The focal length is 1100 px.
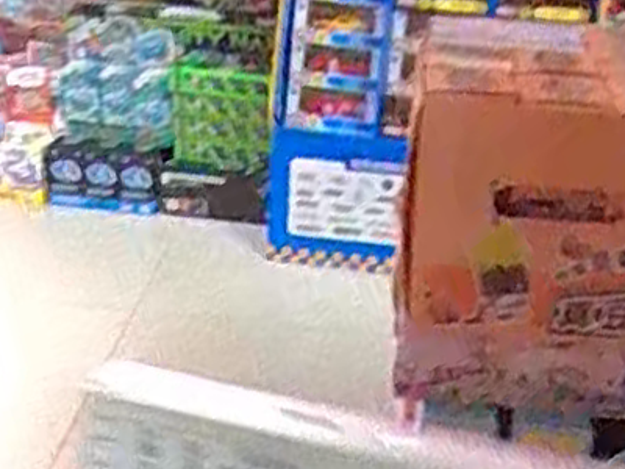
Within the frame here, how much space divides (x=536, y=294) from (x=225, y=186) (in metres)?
1.435

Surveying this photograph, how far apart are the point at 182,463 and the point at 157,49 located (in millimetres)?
1845

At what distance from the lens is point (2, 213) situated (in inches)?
85.86

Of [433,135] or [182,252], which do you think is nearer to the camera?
[433,135]

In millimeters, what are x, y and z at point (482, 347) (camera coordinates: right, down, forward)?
(118, 79, 765)

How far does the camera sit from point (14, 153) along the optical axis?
6.891 ft

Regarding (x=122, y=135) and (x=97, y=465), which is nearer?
(x=97, y=465)

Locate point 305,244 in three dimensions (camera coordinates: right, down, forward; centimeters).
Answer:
(-1.3, 1.8, 197.7)

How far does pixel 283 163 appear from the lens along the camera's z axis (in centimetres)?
197.2

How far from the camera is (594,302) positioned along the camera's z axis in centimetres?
73.1

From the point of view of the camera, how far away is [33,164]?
2.115 meters

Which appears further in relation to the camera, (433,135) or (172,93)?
(172,93)

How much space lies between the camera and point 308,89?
190.9cm

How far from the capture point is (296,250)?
1.984 m

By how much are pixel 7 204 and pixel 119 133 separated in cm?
26.8

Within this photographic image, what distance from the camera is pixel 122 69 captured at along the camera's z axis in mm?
2154

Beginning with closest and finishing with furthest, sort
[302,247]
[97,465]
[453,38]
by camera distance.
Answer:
[97,465] < [453,38] < [302,247]

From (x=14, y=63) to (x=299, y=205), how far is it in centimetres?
66.9

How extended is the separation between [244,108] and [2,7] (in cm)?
58.8

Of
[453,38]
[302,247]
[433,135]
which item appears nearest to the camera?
[433,135]

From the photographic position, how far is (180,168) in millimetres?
2130

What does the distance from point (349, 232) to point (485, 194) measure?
1254 mm

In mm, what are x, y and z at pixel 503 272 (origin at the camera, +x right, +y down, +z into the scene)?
(127, 25, 727)
